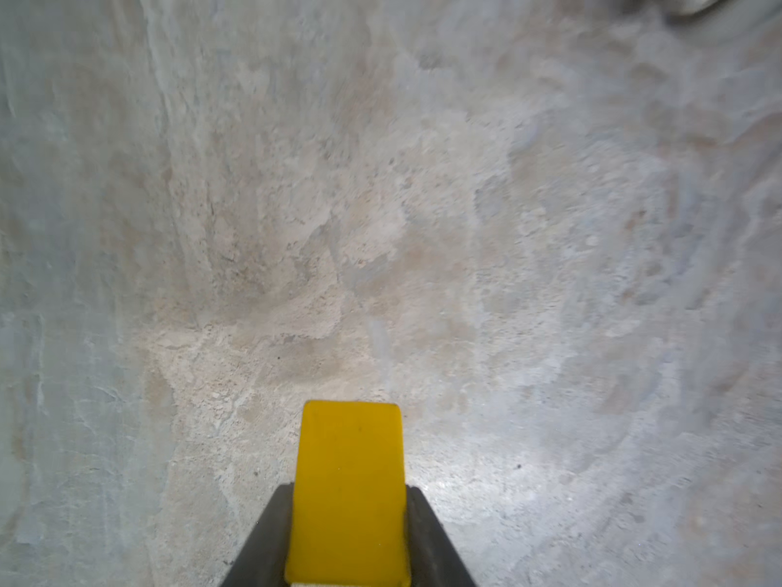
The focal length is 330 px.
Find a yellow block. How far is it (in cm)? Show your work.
Pixel: (349, 490)
Opposite edges: (293, 491), (406, 496)
Size in the image = √((406 − 293)² + (496 − 491)²) = 113 px
True size ≈ 2.9 cm
Distance from the camera = focal length × true size ÷ size in the image = 330 × 2.9 ÷ 113 = 8.5 cm
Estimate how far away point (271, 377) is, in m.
0.163
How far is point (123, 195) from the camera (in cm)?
15.3
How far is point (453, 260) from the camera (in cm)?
16.1
